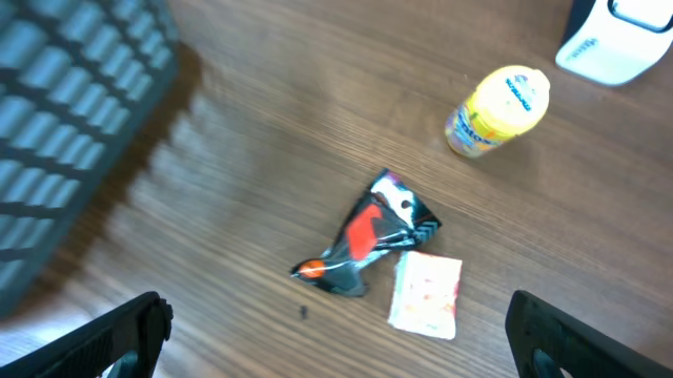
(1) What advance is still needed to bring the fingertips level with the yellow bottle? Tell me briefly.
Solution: Along the tool axis, the yellow bottle sits beyond the tool tip by 21.4 centimetres.
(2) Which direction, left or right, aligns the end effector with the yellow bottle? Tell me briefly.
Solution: With the gripper as reference, the yellow bottle sits to the right.
